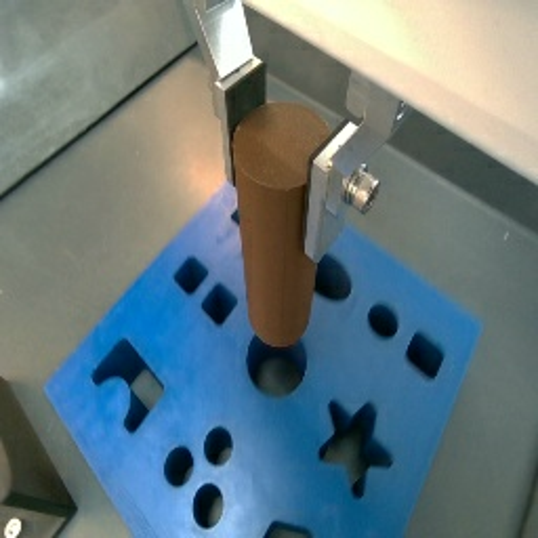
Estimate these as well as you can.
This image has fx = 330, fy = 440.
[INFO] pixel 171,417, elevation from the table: 51 millimetres
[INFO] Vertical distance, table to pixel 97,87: 23 millimetres
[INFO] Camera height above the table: 274 millimetres
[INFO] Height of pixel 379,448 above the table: 45 millimetres
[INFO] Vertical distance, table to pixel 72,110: 20 millimetres
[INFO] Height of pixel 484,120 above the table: 230 millimetres
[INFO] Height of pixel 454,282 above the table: 0 millimetres
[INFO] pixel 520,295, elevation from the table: 0 millimetres
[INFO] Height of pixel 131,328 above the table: 50 millimetres
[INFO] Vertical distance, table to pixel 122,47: 36 millimetres
